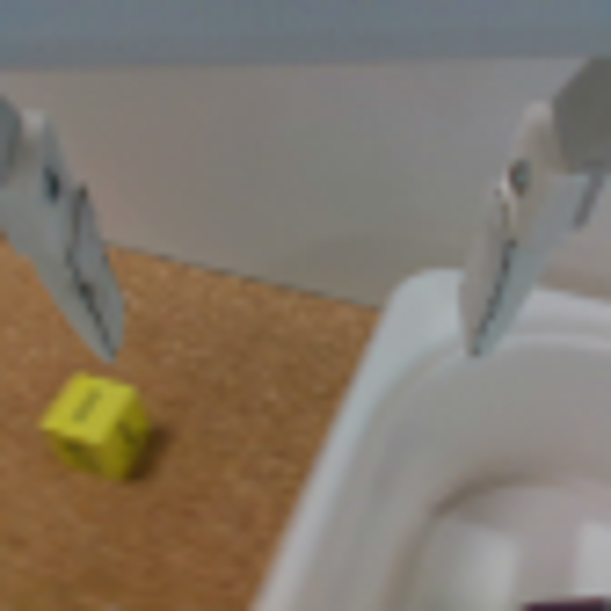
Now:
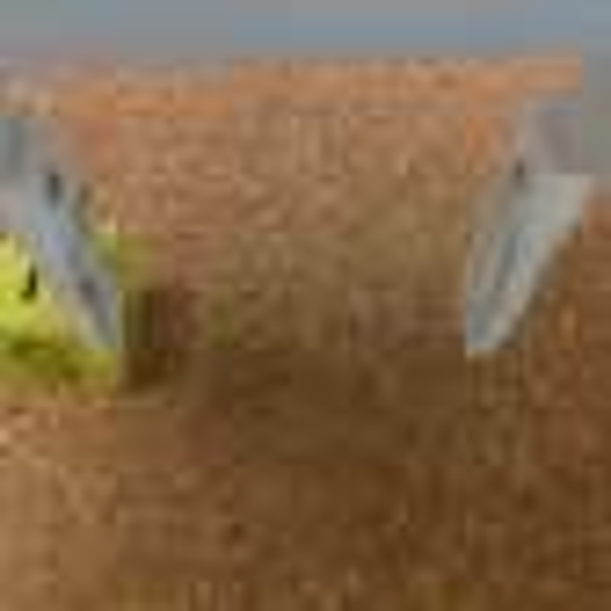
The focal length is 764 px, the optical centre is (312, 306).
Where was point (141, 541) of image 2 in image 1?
[99, 565]
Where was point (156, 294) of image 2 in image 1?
[158, 430]
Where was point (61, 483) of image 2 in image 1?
[72, 523]
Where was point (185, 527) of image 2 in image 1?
[123, 563]
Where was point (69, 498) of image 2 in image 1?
[72, 532]
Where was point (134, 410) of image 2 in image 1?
[122, 493]
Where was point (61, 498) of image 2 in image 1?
[69, 531]
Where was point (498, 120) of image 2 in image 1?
hidden
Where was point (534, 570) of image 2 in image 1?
out of view
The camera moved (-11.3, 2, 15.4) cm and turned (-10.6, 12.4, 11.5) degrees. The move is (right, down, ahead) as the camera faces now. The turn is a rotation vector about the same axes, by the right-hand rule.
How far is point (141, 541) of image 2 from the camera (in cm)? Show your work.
Match in image 1: (99, 565)
Lens distortion: small
With the camera's turn undone = (99, 565) rotated by (10.6, -12.4, -11.5) degrees = (-31, 484)
Disparity in x = -31 - 141 = -172 px
Pixels from centre = -31 - 312 = -343 px
Depth = (focal length × move right - pixels from centre × move ahead) / disparity = (764 × (-11.3) - (-343) × 15.4) / (-172) = (-8633.2 - (-5282.2)) / (-172) = -3351 / (-172) = 19.5 cm
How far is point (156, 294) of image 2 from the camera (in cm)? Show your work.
Match in image 1: (158, 430)
Lens distortion: small
With the camera's turn undone = (158, 430) rotated by (10.6, -12.4, -11.5) degrees = (-4, 338)
Disparity in x = -4 - 156 = -160 px
Pixels from centre = -4 - 312 = -316 px
Depth = (focal length × move right - pixels from centre × move ahead) / disparity = (764 × (-11.3) - (-316) × 15.4) / (-160) = (-8633.2 - (-4866.4)) / (-160) = -3766.8 / (-160) = 23.5 cm
